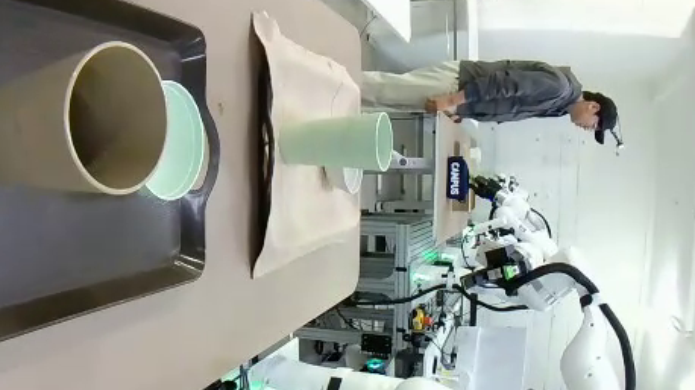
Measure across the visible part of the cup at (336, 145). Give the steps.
Real size ~ 7.0 cm
Opposite edges: (336, 119), (336, 166)
Apparent size = 166 - 119 = 47 px
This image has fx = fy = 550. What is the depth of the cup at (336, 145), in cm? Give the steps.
Distance from the camera = focal length * real size / apparent size = 550 * 7.0 / 47 = 81.9 cm
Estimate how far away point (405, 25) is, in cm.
158.6
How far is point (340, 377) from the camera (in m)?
1.113
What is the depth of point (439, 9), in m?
3.600
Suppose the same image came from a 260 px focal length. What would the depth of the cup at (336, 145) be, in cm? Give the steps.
Distance from the camera = focal length * real size / apparent size = 260 * 7.0 / 47 = 38.7 cm
